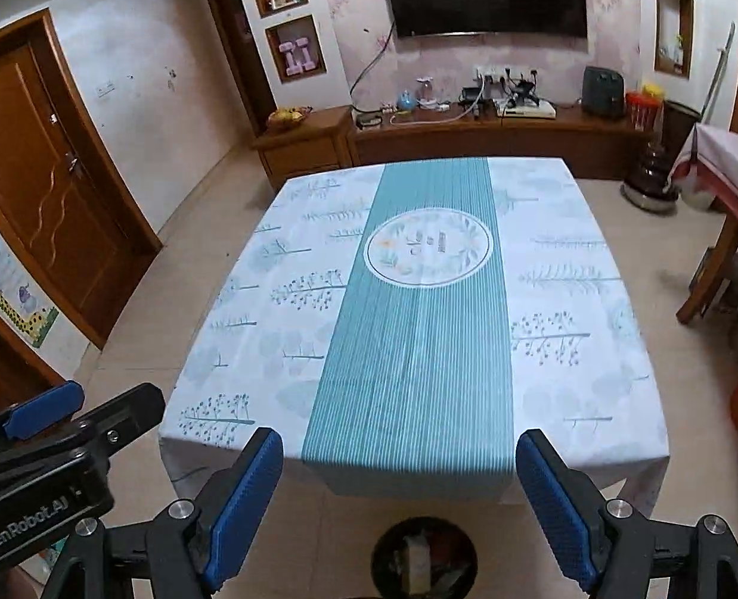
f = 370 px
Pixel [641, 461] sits 0.294 metres from the camera.
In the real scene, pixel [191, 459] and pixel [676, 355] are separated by 1.569 metres, point to point.
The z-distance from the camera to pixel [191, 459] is 0.455 metres.
